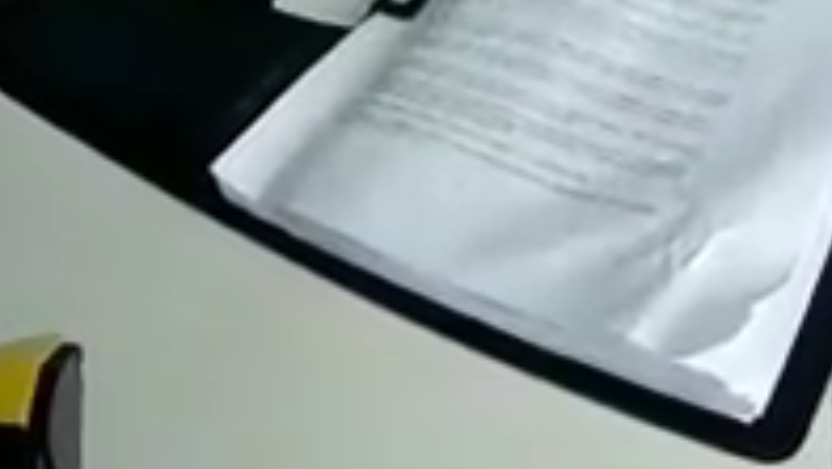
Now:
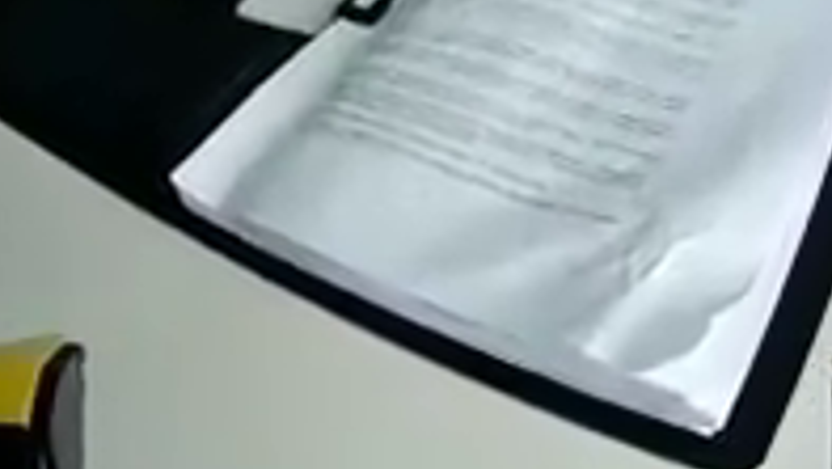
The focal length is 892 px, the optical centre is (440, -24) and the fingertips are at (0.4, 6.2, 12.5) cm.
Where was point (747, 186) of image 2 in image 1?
[782, 178]
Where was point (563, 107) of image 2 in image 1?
[602, 100]
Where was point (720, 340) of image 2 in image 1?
[759, 328]
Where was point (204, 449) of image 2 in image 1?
[241, 437]
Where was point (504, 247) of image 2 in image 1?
[547, 235]
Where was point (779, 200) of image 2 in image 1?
[813, 193]
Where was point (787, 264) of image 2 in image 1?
[823, 254]
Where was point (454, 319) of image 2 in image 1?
[495, 306]
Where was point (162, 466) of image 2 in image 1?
[197, 454]
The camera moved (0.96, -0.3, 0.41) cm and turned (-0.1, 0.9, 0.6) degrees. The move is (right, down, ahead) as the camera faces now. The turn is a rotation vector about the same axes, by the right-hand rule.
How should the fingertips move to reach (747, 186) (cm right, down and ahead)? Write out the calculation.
In image 1: (782, 178)
Lens distortion: too large to triangulate
Depth by eye ≈ 26.1 cm
Right of the camera ≈ 9.6 cm
Down from the camera ≈ 6.5 cm
Offset = (right, down, depth) - fingertips = (9.6, 6.5, 26.1) - (0.4, 6.2, 12.5) = (9.2, 0.3, 13.6) cm
If I closed now, would that point be between the fingertips? no
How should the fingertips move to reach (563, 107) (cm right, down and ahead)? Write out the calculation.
In image 1: (602, 100)
Lens distortion: small
Corrected for the turn = (602, 100) rotated by (0.1, -0.9, -0.6) degrees = (589, 96)
Disparity in x = 589 - 563 = 26 px
Pixels from centre = 589 - 440 = 149 px
Depth = (focal length × move right - pixels from centre × move ahead) / disparity = (892 × 0.96 - 149 × 0.41) / 26 = (856.32 - 61.09) / 26 = 795.23 / 26 = 30.6 cm
Right of the camera = (x - centre x) × depth / focal length = (563 - 440) × 30.6 / 892 = 4.2 cm
Down from the camera = (y - centre y) × depth / focal length = (107 - (-24)) × 30.6 / 892 = 4.5 cm
Offset = (right, down, depth) - fingertips = (4.2, 4.5, 30.6) - (0.4, 6.2, 12.5) = (3.8, -1.7, 18.1) cm
If I closed now, would that point be between the fingertips? no
